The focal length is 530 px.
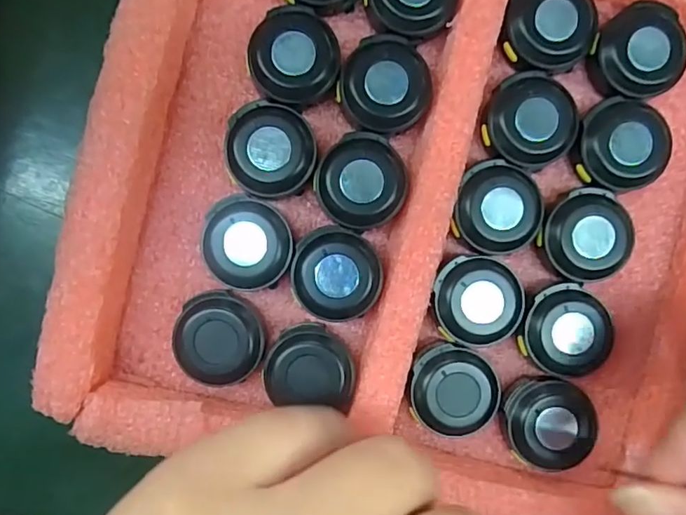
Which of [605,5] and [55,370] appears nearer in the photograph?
[55,370]

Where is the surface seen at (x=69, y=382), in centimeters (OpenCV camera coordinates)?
(-8.5, 3.8, 16.2)

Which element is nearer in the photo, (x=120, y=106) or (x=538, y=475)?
(x=120, y=106)

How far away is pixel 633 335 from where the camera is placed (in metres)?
0.187

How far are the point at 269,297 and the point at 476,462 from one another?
9.1cm

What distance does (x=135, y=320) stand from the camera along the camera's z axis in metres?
0.178

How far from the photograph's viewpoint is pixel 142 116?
0.531ft

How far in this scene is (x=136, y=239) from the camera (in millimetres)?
174

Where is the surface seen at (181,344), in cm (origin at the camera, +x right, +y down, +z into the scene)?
(-5.2, 2.8, 17.0)

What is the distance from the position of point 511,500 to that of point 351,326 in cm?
7.7

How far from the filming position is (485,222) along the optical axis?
0.175 meters

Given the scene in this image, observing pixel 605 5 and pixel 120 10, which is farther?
pixel 605 5

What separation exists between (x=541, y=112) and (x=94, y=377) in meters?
0.166

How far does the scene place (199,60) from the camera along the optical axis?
179 millimetres

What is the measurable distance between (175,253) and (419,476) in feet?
0.355

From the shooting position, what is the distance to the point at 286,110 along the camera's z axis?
0.173 meters

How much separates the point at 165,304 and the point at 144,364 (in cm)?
2.2

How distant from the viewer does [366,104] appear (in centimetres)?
17.2

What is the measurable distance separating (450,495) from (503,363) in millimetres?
48

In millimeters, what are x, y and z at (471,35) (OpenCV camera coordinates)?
(41, -71, 174)

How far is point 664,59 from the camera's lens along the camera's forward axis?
17.7 centimetres
